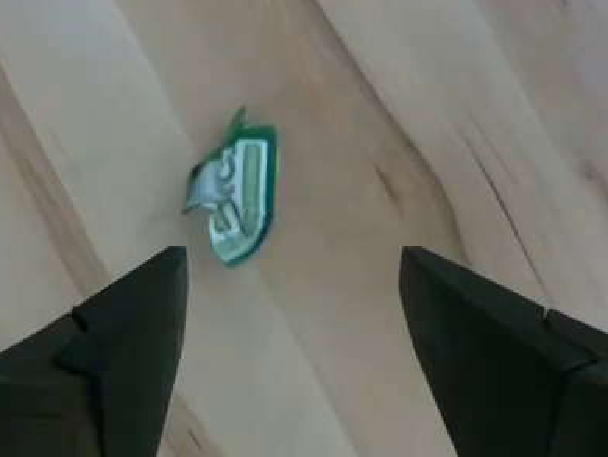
forward distance from the fingertips along the tool axis to the green packet (cm): 3.5
up/down move to align with the green packet (tool frame) (cm; positive means up): 0.2
the green packet lateral offset from jaws (cm; positive means right): -1.6
